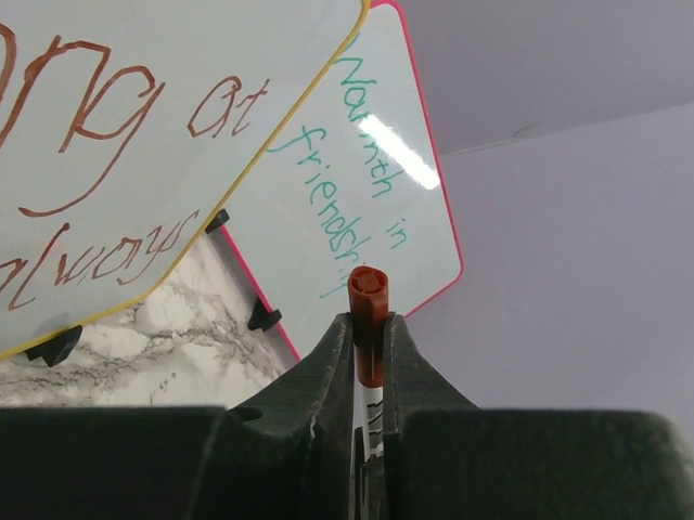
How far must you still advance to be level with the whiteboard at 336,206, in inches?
13.8 inches
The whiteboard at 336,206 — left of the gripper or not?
Yes
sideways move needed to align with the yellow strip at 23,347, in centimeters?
20.6 centimeters left
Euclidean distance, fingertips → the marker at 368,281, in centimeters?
1.6 centimeters
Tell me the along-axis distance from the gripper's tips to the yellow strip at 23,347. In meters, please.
0.056 meters
